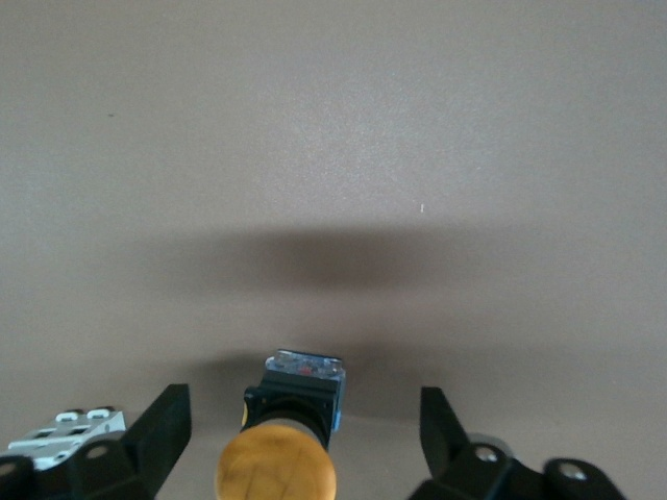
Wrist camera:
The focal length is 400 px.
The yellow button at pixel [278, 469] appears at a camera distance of 12 centimeters.
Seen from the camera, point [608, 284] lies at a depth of 19 centimeters.
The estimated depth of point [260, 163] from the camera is 19 centimeters.
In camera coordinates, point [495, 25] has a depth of 18 centimeters.
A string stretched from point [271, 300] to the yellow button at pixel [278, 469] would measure 9 centimeters.
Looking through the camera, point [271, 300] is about 20 centimeters away.
